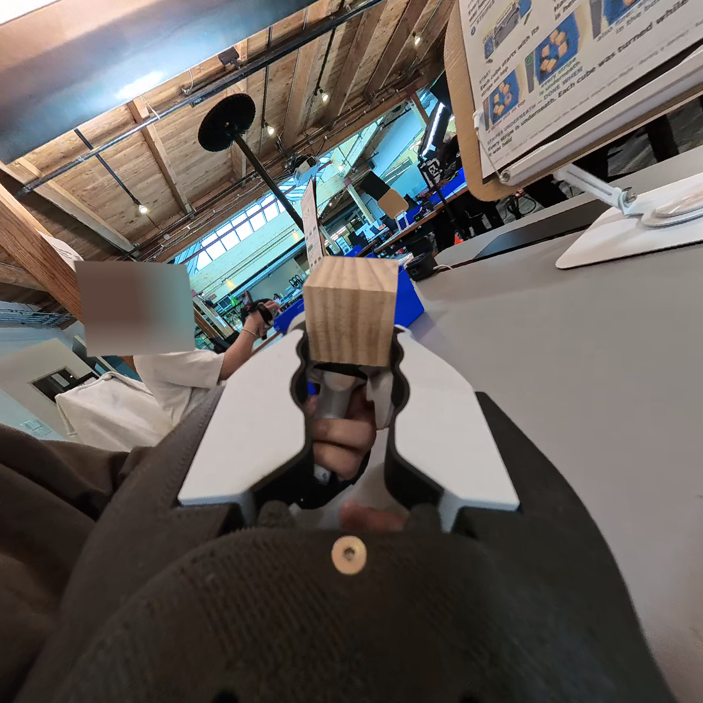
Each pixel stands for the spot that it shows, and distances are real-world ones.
The estimated distance from the point at <529, 280> to the point at <22, 359> is 220.2 inches.
From the point at <248, 153> to the point at <77, 469> it is 82.4 inches.
Along the camera's viewing axis, the point at <248, 153> is 73.3 inches out.
The z-distance from the camera to the point at <529, 280> is 16.2 inches.
Of the two, the point at <77, 469> and the point at <212, 331>, the one nearest the camera is the point at <77, 469>.
The distance separating the point at <536, 466> and the point at <212, 331> is roughly 213.6 inches.
